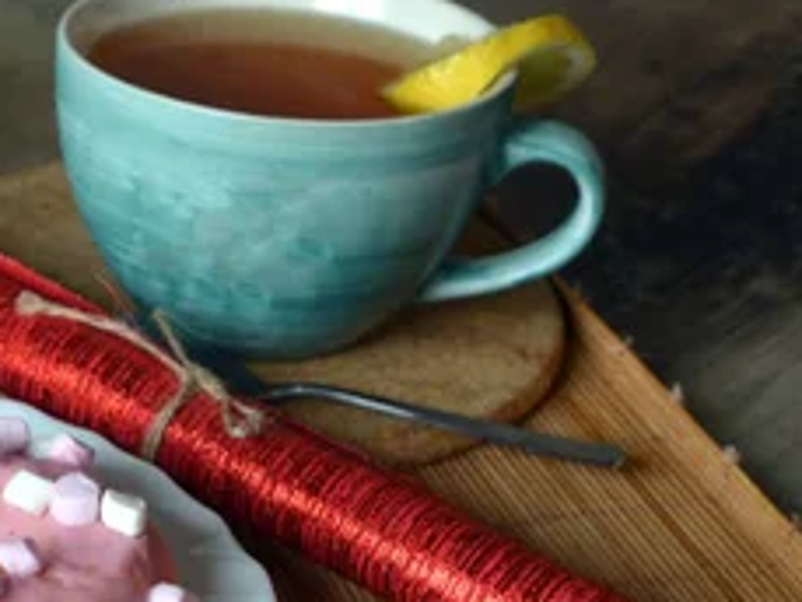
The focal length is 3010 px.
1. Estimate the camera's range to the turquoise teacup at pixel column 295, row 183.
0.747 metres
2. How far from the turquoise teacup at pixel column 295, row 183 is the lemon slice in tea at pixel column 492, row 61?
0.060 metres
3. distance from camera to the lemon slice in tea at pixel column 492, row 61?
0.759 metres
